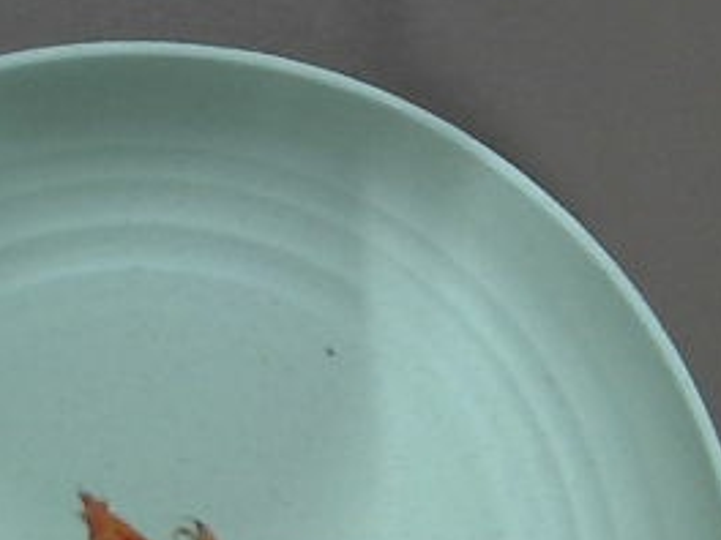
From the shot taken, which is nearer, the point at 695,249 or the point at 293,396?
the point at 293,396

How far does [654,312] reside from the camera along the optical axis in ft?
0.899

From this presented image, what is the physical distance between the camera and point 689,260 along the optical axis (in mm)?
276

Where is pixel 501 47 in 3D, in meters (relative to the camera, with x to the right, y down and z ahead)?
(0.029, -0.047, 0.268)

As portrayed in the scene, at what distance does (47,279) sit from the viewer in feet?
0.785

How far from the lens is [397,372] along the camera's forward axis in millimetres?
256

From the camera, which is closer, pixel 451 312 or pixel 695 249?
pixel 451 312

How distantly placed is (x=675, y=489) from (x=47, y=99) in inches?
5.54

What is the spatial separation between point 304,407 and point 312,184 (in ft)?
0.147

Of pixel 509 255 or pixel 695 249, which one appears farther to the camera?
pixel 695 249

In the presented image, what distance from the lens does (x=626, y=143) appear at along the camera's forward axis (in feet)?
0.898

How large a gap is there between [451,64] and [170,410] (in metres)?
0.092

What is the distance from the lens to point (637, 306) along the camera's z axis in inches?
9.75

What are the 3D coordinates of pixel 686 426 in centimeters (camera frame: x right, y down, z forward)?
(6.2, 3.0, 24.9)

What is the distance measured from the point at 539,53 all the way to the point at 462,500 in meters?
0.094

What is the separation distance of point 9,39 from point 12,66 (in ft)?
0.109

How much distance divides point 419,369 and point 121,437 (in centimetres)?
6.1

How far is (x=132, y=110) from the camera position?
0.757ft

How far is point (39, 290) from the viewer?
239 mm

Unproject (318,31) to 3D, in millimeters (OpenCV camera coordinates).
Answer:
(-9, -49, 259)

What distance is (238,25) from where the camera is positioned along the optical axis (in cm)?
25.6
